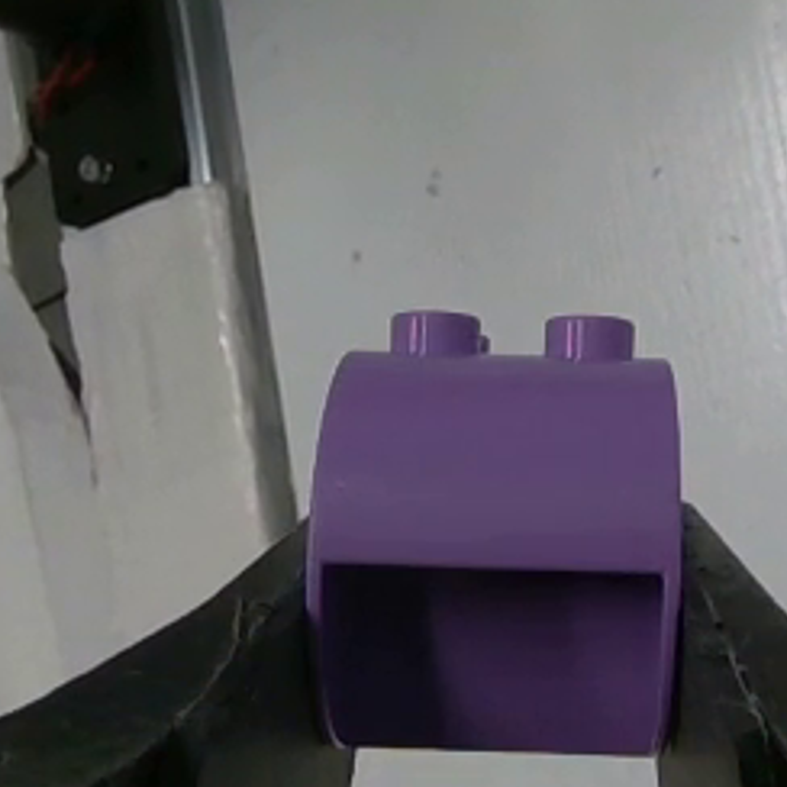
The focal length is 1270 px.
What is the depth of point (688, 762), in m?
0.098
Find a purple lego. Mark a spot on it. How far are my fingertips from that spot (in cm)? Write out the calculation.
Where the fingertips would meet: pixel (509, 527), depth ≈ 14.9 cm
Purple lego: pixel (498, 491), depth ≈ 10.6 cm
Ahead = object depth - fingertip depth = 10.6 - 14.9 = -4.3 cm
Right of the fingertips ≈ 0.1 cm
Down from the fingertips ≈ -0.8 cm
Straight-line distance = √(ahead² + right² + down²) = √((-4.3)² + 0.1² + (-0.8)²) = 4.4 cm
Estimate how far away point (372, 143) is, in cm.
44.1
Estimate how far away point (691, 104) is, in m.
0.376
